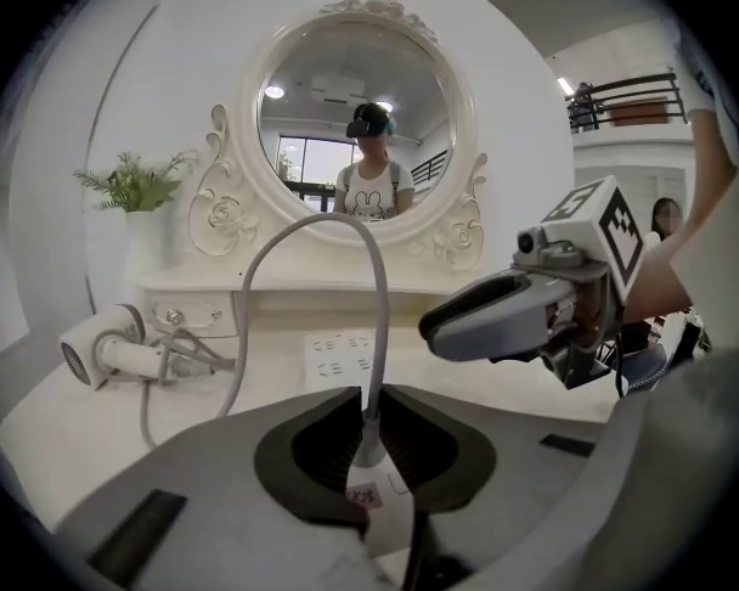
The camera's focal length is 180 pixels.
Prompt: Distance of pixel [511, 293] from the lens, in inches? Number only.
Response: 4.0

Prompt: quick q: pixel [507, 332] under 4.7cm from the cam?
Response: Nope

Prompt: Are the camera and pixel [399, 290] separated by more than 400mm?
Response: Nope

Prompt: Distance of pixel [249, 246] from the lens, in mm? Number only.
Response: 307

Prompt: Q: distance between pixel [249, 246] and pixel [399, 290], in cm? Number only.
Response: 29.0

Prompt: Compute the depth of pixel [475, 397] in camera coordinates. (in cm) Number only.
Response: 18.5

